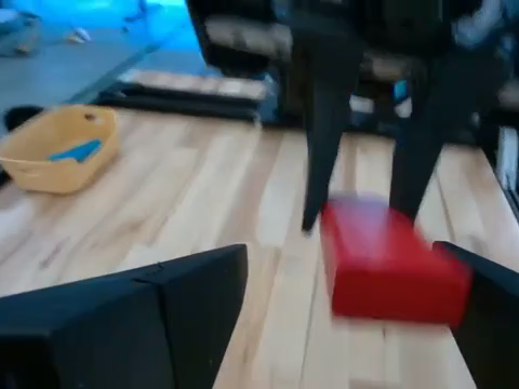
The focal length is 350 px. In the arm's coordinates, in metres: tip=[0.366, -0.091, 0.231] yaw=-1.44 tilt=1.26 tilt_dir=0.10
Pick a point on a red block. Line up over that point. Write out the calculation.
Red block: at (397, 281)
Spot straight below the gripper: (338, 259)
Gap right in the image ≈ 0.009 m
Gap up in the image ≈ -0.024 m
Image right, in the arm's axes = (cos(yaw), sin(yaw)) = (cos(-1.44), sin(-1.44)) = (0.130, -0.991)
Image up, in the arm's axes = (-sin(yaw), cos(yaw)) = (0.991, 0.130)
Move = gap right × image right + gap up × image up = 0.009 × (0.130, -0.991) + (-0.024) × (0.991, 0.130) = (-0.023, -0.012) m
Target = tip + move = (0.366, -0.091) + (-0.023, -0.012) = (0.343, -0.103) m
Length of the move = √((-0.023)² + (-0.012)²) = 0.026 m
Lined up to begin with (within 0.02 m)? 0.026 ≥ 0.02, so no
